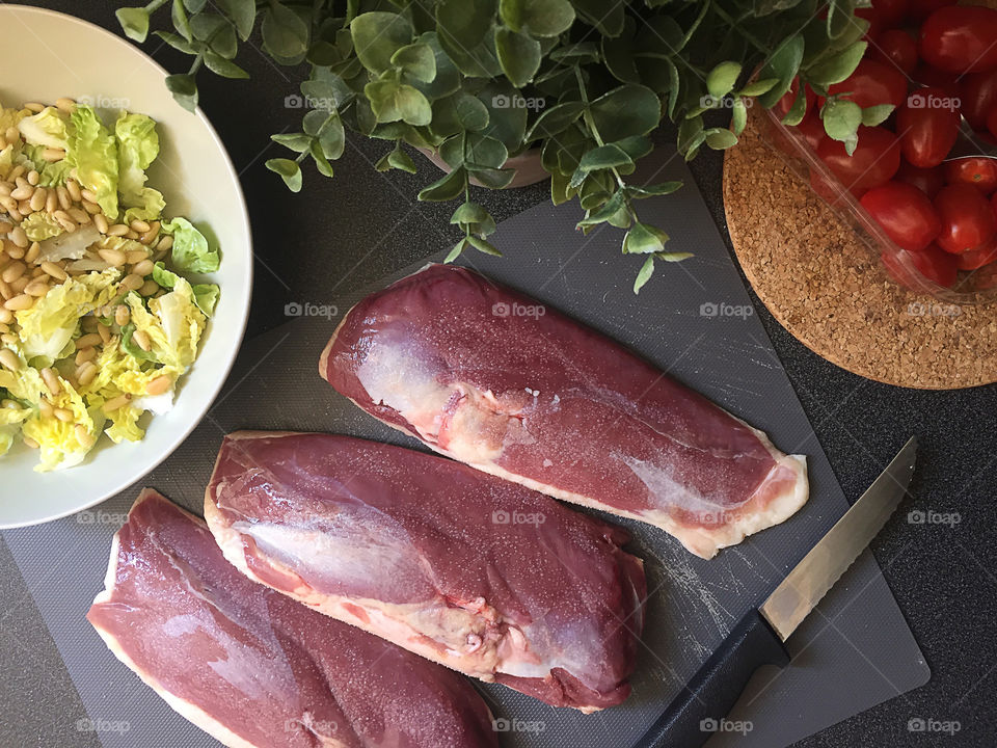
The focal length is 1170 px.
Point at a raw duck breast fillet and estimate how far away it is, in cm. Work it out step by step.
Pixel: (556, 410)
Edge pixels: (344, 319), (792, 510)
Size in the image = √((792 − 344)² + (510 − 319)²) = 487 px
Real size ≈ 19.8 cm
Distance from the camera = focal length × real size ÷ size in the image = 1170 × 19.8 ÷ 487 = 47.6 cm
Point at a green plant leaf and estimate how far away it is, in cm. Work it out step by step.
Pixel: (782, 69)
Edge pixels: (764, 106), (798, 34)
Size in the image = √((798 − 764)² + (106 − 34)²) = 80 px
Real size ≈ 2.3 cm
Distance from the camera = focal length × real size ÷ size in the image = 1170 × 2.3 ÷ 80 = 33.6 cm
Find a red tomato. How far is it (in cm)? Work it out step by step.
Pixel: (863, 159)
Edge pixels: (827, 164), (899, 153)
Size in the image = √((899 − 827)² + (164 − 153)²) = 73 px
Real size ≈ 2.7 cm
Distance from the camera = focal length × real size ÷ size in the image = 1170 × 2.7 ÷ 73 = 43.3 cm
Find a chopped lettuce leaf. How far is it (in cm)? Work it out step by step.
Pixel: (95, 158)
Edge pixels: (80, 106), (112, 219)
Size in the image = √((112 − 80)² + (219 − 106)²) = 117 px
Real size ≈ 4.5 cm
Distance from the camera = focal length × real size ÷ size in the image = 1170 × 4.5 ÷ 117 = 45.0 cm
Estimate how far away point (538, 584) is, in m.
0.477
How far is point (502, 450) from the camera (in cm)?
47.2
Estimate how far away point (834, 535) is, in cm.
47.0
